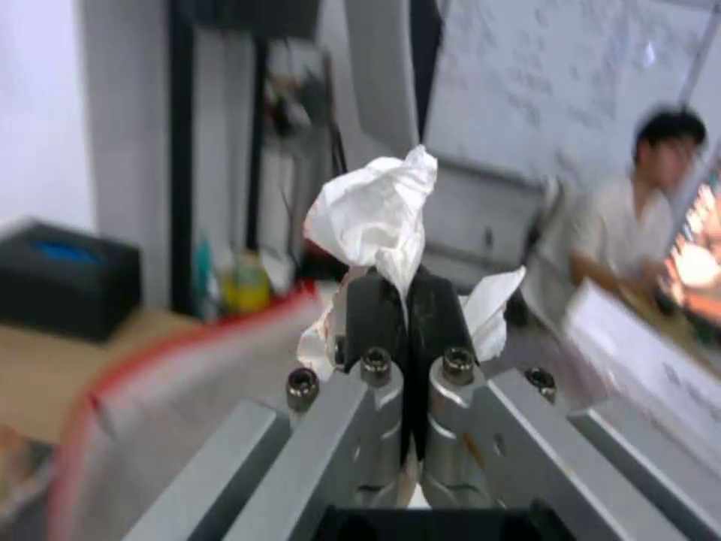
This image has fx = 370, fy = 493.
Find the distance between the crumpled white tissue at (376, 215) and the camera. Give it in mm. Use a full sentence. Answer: Along the camera's viewing axis, the crumpled white tissue at (376, 215) is 144 mm out.
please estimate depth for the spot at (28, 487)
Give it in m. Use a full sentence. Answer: From the lens, the spot at (28, 487) is about 0.419 m away.
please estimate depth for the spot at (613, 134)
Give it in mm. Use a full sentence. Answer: The spot at (613, 134) has a depth from the camera of 2538 mm.
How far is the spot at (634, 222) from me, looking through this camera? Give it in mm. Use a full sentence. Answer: In this image, the depth of the spot at (634, 222) is roughly 1756 mm.
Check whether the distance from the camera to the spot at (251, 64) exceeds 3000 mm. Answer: no
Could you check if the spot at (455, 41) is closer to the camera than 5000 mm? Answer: yes
